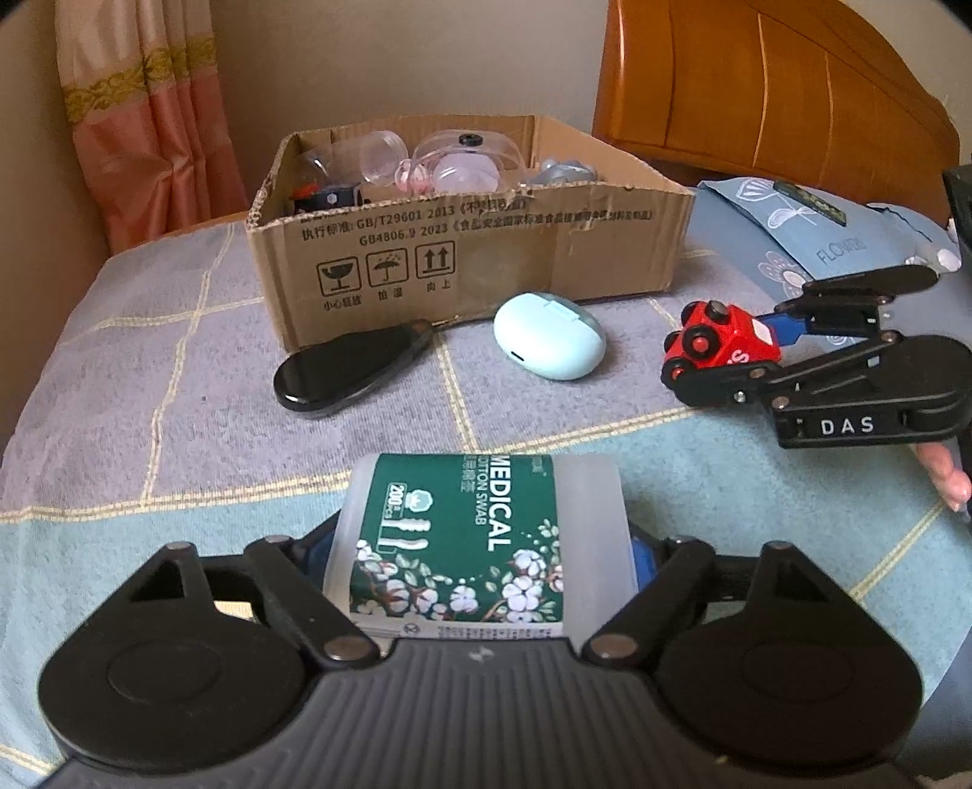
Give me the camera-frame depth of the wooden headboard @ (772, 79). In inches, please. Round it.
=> 24 in
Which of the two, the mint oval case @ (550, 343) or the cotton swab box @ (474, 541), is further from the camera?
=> The mint oval case
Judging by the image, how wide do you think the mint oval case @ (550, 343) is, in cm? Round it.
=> 6 cm
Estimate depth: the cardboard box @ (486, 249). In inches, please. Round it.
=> 9 in
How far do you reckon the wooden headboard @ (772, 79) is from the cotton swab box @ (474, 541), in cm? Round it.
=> 111 cm
